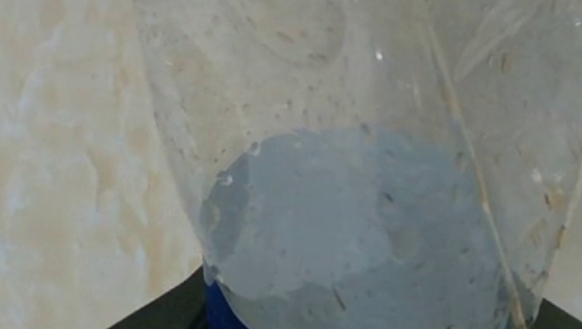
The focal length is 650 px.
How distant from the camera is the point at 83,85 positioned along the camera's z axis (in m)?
0.293

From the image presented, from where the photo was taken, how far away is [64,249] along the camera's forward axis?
0.303 meters

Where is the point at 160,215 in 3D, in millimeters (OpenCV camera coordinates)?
(-53, 21, 274)

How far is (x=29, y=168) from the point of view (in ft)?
1.022

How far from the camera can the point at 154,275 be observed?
0.277 meters

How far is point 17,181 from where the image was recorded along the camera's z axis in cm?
31.7

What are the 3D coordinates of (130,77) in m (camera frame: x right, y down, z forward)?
(-0.066, -0.036, 0.280)

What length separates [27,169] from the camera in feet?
1.025

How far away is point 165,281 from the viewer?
0.901 ft

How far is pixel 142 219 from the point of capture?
279 mm

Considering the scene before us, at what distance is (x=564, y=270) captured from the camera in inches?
7.68

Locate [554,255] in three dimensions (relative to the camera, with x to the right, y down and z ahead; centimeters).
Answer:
(8.3, 2.9, 19.8)

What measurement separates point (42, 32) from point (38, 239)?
94 millimetres

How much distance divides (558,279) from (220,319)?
13.8cm
